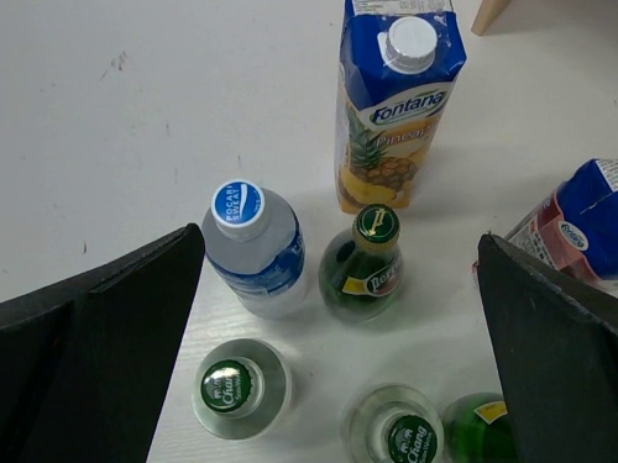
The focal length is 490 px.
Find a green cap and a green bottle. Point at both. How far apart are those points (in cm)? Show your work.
Green cap: pixel (226, 384), depth ≈ 26.0 cm
Green bottle: pixel (361, 261), depth ≈ 32.2 cm
Gap across the image ≈ 9.3 cm
Depth gap = 32.2 − 26.0 = 6.2 cm
Straight-line distance = √(gap across the image² + depth gap²) = √(9.3² + 6.2²) = 11.2 cm
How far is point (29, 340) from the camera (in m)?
0.073
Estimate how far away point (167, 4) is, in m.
0.574
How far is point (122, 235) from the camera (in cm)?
45.8
